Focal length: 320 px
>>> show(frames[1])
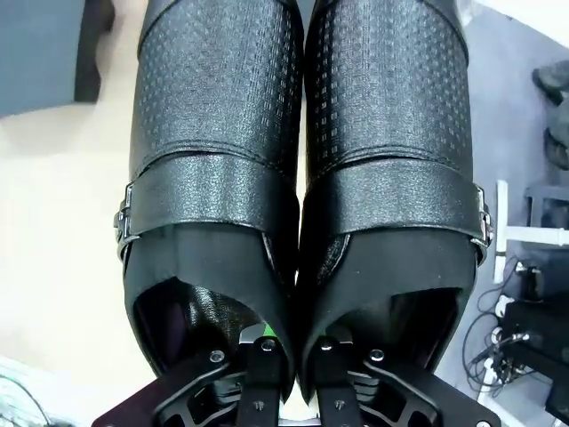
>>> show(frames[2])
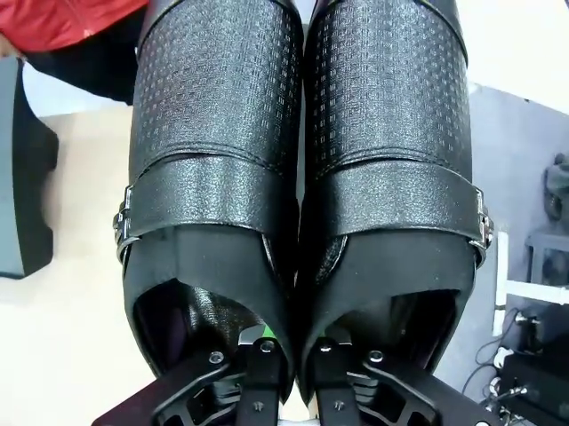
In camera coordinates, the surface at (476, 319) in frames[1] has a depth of 1281 millimetres.
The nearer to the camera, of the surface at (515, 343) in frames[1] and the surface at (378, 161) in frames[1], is the surface at (378, 161) in frames[1].
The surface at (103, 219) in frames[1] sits 378 millimetres from the camera.
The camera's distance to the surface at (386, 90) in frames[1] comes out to 103 millimetres.
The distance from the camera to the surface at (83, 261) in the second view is 332 millimetres.
